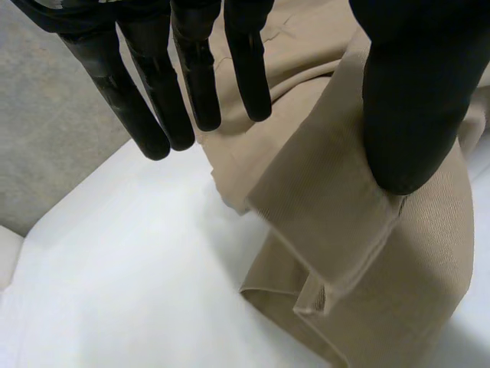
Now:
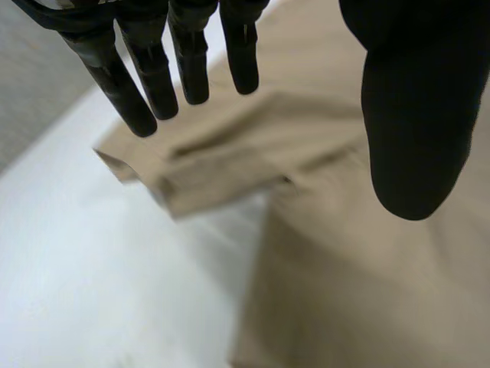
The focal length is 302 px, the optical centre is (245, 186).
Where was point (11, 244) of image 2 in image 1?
[104, 234]
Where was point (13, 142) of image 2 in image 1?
[118, 126]
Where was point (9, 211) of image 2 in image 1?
[107, 196]
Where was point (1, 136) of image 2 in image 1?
[109, 118]
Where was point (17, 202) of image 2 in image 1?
[115, 189]
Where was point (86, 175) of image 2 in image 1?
[188, 168]
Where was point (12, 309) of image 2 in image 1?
[98, 316]
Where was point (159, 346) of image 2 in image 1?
out of view
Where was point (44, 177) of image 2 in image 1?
[143, 165]
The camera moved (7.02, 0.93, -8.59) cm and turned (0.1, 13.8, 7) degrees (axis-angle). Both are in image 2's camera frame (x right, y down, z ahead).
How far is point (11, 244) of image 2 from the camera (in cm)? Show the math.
Same point in image 1: (104, 234)
Lens distortion: small
Without the rotation = (104, 234) rotated by (-0.1, -13.8, -7) degrees = (11, 267)
Parallax in y = 267 - 244 = 23 px
Pixels from centre = 267 - 186 = 81 px
Depth = (focal length × move down - pixels from centre × move ahead) / parallax = (302 × 0.93 - 81 × (-8.59)) / 23 = (280.86 - (-695.79)) / 23 = 976.65 / 23 = 42.5 cm
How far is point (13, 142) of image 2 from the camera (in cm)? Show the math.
Same point in image 1: (118, 126)
Lens distortion: small
Without the rotation = (118, 126) rotated by (-0.1, -13.8, -7) degrees = (13, 141)
Parallax in y = 141 - 142 = -1 px, too small to triangulate
Depth by eye ≈ 61.5 cm
